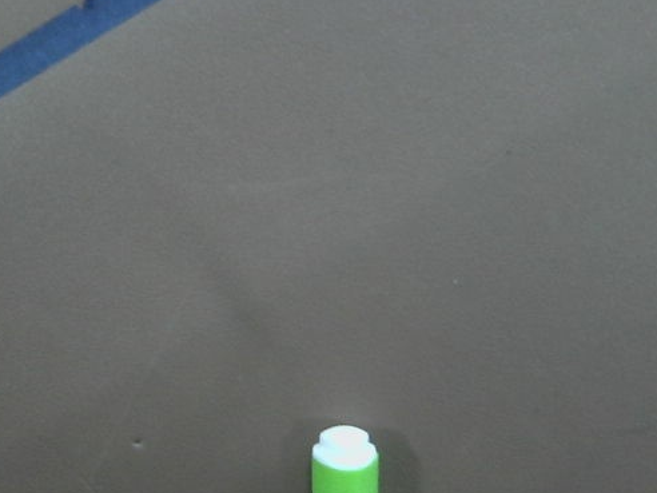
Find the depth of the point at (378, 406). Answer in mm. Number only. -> 158
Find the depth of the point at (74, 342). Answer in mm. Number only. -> 155
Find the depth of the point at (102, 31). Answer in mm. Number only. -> 151
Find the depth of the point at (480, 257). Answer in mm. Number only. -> 157
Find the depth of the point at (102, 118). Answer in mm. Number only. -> 152
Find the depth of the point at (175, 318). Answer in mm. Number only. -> 155
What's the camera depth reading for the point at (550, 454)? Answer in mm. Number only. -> 160
